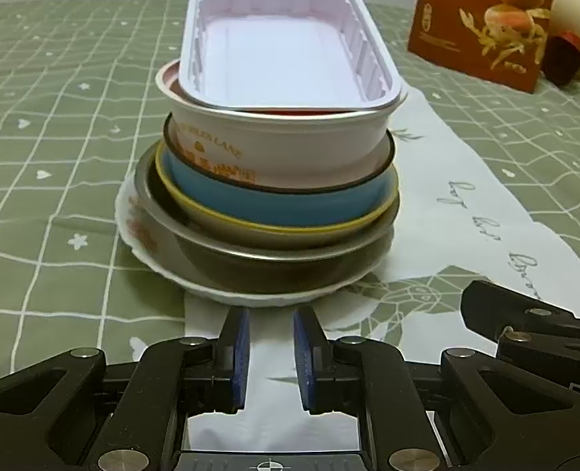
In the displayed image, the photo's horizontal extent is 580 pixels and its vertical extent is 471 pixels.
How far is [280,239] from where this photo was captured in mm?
262

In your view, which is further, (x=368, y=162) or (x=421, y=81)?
(x=421, y=81)

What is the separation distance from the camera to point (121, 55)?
652mm

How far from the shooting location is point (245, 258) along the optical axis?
26.1 centimetres

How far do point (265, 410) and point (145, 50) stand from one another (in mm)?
609

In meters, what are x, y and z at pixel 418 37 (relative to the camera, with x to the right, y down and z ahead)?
(0.234, -0.353, 0.819)

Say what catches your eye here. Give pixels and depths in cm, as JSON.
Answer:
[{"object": "white plate", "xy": [138, 236], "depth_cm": 28.5}, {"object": "blue bowl", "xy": [267, 203], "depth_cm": 25.6}, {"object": "steel bowl", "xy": [265, 264], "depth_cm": 26.2}, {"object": "round white tub", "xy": [300, 147], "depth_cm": 24.2}]

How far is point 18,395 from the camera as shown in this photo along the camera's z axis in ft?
0.246

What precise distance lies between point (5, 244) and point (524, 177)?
1.568 feet

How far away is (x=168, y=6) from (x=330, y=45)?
769 mm

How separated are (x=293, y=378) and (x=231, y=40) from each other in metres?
0.224

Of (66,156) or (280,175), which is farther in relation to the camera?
(66,156)

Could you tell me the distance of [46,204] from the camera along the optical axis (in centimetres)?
34.8

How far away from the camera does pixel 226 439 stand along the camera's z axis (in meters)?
0.219

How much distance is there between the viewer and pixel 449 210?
0.404 metres

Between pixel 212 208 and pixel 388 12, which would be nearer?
pixel 212 208

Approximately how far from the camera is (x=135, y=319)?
0.276m

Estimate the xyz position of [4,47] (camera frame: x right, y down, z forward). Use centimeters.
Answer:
(-47.2, -30.5, 67.5)
